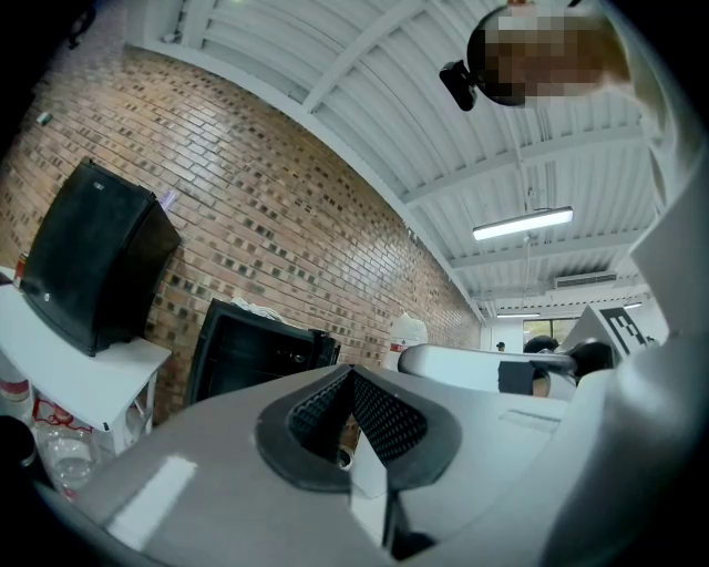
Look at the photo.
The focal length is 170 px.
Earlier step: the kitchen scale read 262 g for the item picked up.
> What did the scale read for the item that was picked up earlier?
262 g
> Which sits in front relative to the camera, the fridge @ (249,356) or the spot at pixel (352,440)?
The fridge @ (249,356).
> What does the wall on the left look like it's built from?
It appears to be made of brick.
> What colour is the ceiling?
White
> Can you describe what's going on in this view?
This is a tilted fisheye view of an indoor room, with a gripper in the foreground holding something thin and pale. On the left, a black box-shaped appliance sits on a small table, with plastic bottles below it. Part of a person, with the face blurred out, appears at the top right.
